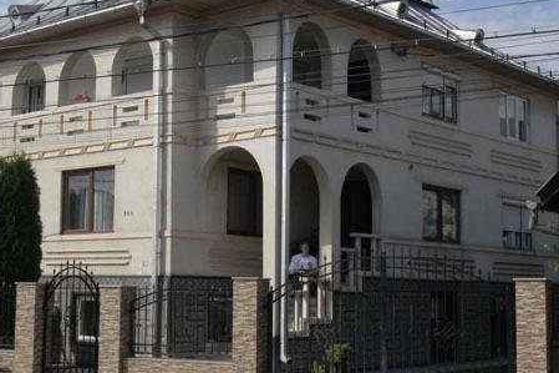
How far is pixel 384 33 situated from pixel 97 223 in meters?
7.95

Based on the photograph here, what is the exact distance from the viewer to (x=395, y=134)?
24.3m

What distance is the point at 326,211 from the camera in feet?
72.4

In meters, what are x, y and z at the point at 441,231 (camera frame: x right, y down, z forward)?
(4.03, 1.11, 26.15)

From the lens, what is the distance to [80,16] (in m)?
23.1

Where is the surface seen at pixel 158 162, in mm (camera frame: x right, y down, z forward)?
(-2583, -506, 22181)

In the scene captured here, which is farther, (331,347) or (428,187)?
(428,187)

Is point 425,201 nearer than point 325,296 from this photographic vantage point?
No

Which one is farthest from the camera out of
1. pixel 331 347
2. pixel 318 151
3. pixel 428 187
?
pixel 428 187

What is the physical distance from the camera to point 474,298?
22.7 meters

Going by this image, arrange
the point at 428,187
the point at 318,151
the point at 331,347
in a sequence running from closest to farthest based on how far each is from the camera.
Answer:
the point at 331,347 < the point at 318,151 < the point at 428,187

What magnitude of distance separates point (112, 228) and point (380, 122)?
6543 millimetres

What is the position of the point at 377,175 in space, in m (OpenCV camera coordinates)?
(2.21, -0.26, 23.56)

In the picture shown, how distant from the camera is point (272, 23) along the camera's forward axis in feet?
69.8

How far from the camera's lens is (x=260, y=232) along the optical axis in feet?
79.3

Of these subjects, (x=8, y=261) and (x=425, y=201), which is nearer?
(x=8, y=261)

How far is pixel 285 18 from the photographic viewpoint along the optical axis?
21.0 metres

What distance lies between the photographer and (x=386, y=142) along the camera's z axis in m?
24.0

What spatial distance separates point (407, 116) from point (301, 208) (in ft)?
11.0

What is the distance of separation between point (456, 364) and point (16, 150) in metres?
11.8

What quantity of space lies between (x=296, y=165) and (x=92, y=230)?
500cm

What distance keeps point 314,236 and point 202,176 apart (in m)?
3.71

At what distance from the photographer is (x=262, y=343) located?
53.0 ft
